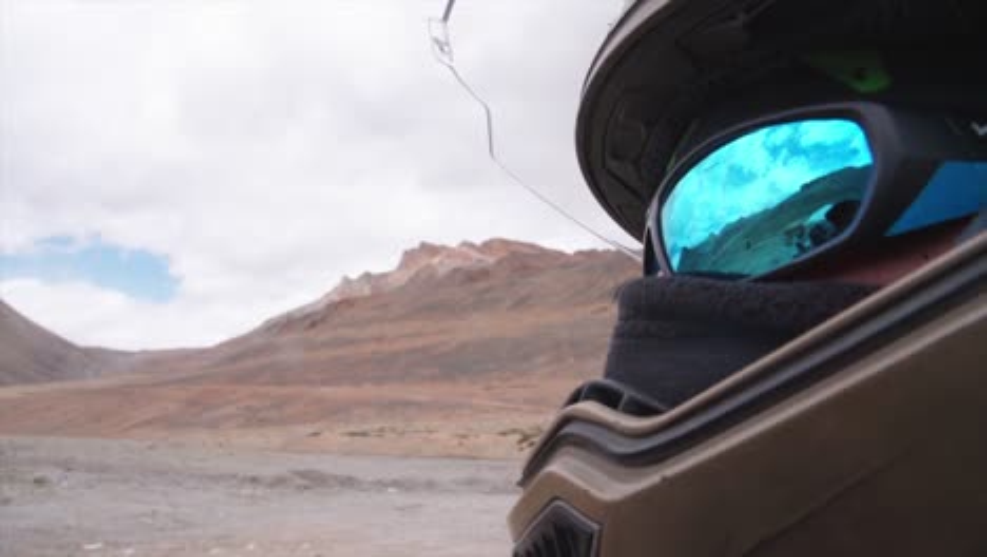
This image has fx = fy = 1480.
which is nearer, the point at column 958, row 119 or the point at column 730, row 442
The point at column 730, row 442

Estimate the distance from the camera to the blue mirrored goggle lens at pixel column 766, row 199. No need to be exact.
38cm

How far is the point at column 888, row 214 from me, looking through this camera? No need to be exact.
34cm

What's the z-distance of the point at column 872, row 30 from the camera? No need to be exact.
37cm

